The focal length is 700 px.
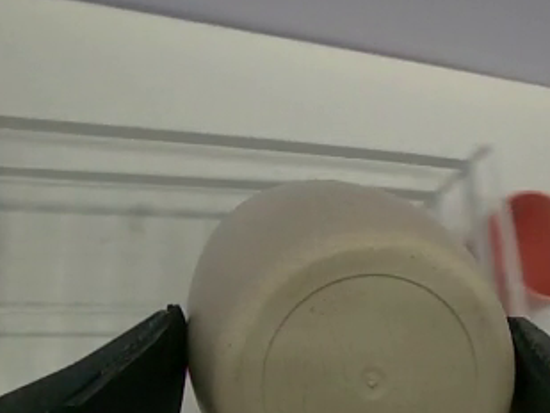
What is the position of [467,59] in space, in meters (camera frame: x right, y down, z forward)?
(0.171, -0.131, 0.611)

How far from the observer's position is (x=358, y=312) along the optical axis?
115 mm

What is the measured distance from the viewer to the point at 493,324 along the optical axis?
117mm

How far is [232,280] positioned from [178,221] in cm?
38.1

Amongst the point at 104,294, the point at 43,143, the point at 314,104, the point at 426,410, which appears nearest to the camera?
the point at 426,410

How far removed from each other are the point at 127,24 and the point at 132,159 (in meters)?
0.116

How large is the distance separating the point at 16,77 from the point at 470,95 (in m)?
0.367

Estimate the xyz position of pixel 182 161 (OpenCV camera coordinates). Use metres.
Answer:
(-0.065, -0.032, 0.521)

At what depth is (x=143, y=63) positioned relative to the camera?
54.8 cm

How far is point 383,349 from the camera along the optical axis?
11.4 centimetres

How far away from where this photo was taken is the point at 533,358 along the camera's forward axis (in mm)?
112

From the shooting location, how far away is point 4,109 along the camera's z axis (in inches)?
20.00

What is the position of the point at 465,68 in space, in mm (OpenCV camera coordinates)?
(172, -125, 621)

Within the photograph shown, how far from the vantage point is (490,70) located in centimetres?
62.3

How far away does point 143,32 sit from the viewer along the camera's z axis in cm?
55.9

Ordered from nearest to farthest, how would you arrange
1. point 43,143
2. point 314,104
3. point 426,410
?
point 426,410 → point 43,143 → point 314,104

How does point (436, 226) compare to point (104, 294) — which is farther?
point (104, 294)

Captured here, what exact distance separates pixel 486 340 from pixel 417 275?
0.055ft

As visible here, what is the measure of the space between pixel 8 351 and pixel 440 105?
1.268 ft

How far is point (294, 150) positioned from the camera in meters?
0.545

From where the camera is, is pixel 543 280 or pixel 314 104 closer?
pixel 543 280

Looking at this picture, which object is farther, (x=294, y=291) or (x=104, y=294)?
(x=104, y=294)
